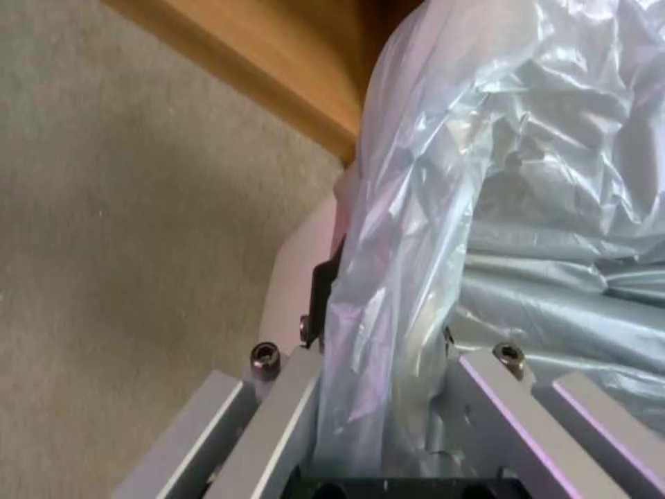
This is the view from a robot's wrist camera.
Measure the straight-line distance from the surface at <213, 263> to the surface at <181, 276>. Use cm. Leave out the unit.
=> 3.6
how far away is the surface at <181, 276> from the camera in this shot
Use cm. Leave out the unit.
=> 38.1
So how far away from us is the surface at <283, 41> in this picture (cm)? Leave out the unit.
=> 42.8
Taking depth into account, what's the distance between the surface at <283, 41> and the surface at <287, 230> (cm)? Leave out the unit.
=> 18.0
Along the viewing direction, how far away is the surface at <287, 230> (cm)? Leave out the unit.
=> 45.5
